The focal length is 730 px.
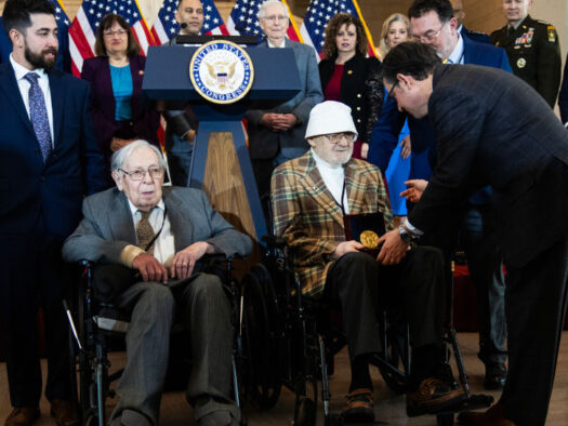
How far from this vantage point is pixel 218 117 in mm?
3493

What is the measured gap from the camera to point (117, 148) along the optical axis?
405 cm

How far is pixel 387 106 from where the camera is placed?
11.6 feet

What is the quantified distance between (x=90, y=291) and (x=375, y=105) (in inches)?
102

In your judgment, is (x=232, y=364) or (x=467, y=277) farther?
(x=467, y=277)

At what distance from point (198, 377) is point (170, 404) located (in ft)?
3.00

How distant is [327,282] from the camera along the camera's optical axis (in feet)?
9.04

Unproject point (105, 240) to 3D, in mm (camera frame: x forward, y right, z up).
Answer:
(2690, -666, -103)

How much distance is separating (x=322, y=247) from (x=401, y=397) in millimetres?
815

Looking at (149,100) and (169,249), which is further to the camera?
(149,100)

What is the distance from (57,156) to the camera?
9.44 ft

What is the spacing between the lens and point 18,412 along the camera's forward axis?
2828 mm

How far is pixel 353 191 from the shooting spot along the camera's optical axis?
10.4 ft

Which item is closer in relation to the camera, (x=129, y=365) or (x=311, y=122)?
(x=129, y=365)

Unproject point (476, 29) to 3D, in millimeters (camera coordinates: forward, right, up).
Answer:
(13199, 3429, 3269)

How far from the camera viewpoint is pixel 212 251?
8.99ft

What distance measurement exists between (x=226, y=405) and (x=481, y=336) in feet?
5.14

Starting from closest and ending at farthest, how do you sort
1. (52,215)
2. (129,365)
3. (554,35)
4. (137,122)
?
1. (129,365)
2. (52,215)
3. (137,122)
4. (554,35)

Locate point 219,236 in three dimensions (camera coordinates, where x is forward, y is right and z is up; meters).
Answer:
(2.83, -0.25, -0.09)

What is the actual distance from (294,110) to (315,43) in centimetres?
312

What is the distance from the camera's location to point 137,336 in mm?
2333

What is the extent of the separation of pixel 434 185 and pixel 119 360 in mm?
2117

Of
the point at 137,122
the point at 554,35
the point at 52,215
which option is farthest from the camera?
the point at 554,35
